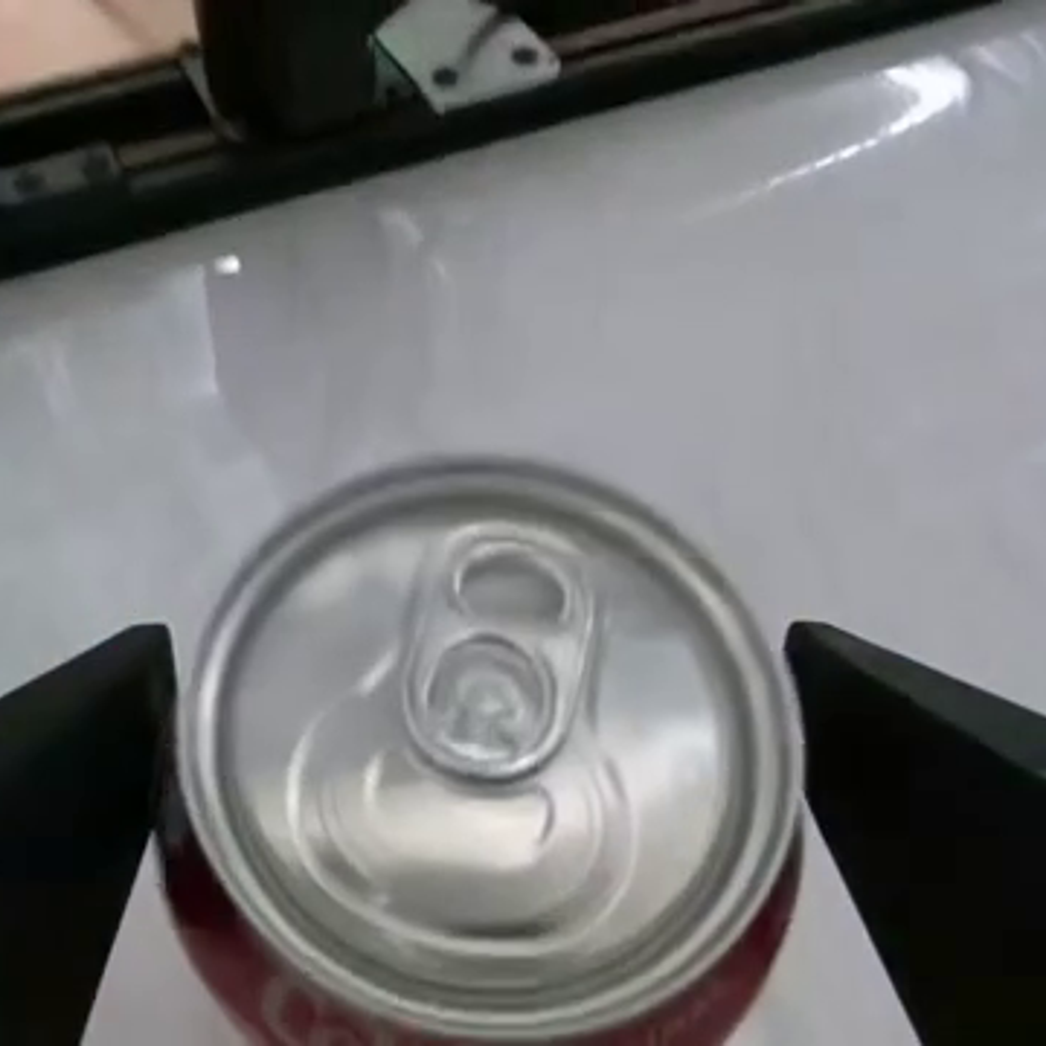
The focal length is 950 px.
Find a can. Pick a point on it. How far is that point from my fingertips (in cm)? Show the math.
Where the fingertips would meet: pixel (482, 682), depth ≈ 10.9 cm
Can: pixel (477, 817), depth ≈ 8.1 cm
Forward = object depth - fingertip depth = 8.1 - 10.9 = -2.8 cm
Right of the fingertips ≈ -0.3 cm
Down from the fingertips ≈ 0.7 cm
Distance = √(forward² + right² + down²) = √((-2.8)² + (-0.3)² + 0.7²) = 2.9 cm
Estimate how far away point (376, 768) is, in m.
0.084
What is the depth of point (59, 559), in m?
0.237
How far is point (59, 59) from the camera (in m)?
0.364
